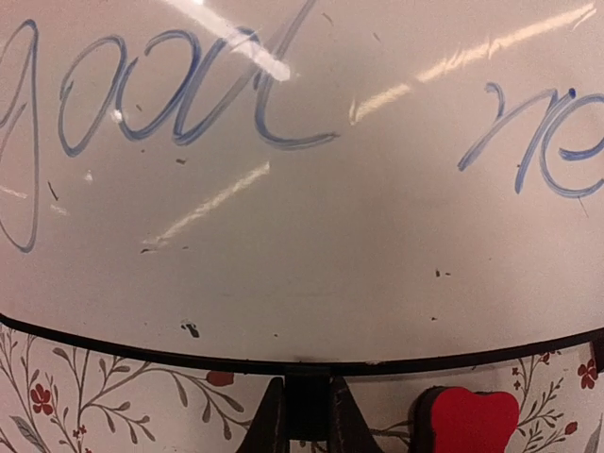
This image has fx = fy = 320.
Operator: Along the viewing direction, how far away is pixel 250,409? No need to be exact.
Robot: 109mm.
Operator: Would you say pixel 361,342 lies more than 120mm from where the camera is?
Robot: Nope.
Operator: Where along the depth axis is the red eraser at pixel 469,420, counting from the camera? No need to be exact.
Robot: 89mm.
